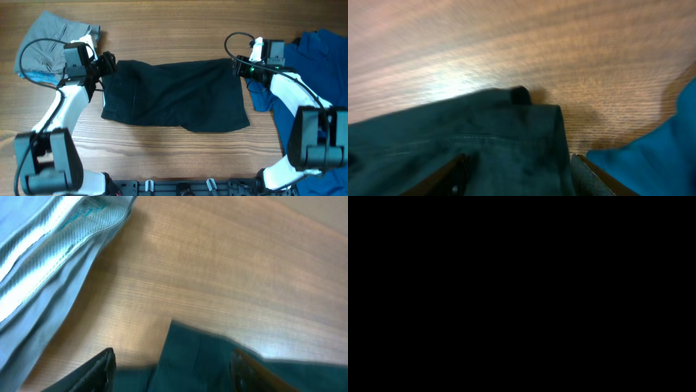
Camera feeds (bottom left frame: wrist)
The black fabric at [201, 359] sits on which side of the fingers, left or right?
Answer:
Easy: right.
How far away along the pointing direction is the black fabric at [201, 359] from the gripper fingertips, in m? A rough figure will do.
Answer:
Approximately 0.08 meters.
